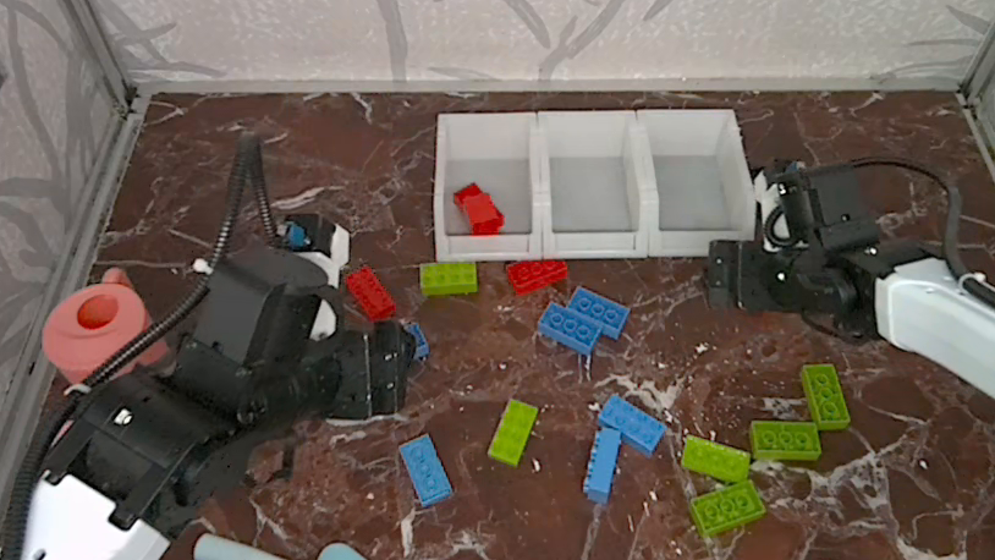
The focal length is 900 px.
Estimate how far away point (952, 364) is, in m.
0.606
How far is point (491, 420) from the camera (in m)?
0.928
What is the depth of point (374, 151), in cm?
116.8
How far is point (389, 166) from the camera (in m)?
1.149
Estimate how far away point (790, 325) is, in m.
1.002
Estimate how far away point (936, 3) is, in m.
1.179
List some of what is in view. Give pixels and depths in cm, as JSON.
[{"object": "red lego below bins", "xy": [531, 278], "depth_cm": 102.1}, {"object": "green lego right flat", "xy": [770, 438], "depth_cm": 89.6}, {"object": "green lego upright", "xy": [830, 412], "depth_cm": 91.6}, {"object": "green lego", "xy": [507, 444], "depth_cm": 90.8}, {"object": "green lego", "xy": [699, 457], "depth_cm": 89.8}, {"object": "blue lego upright", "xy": [604, 468], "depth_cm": 87.1}]
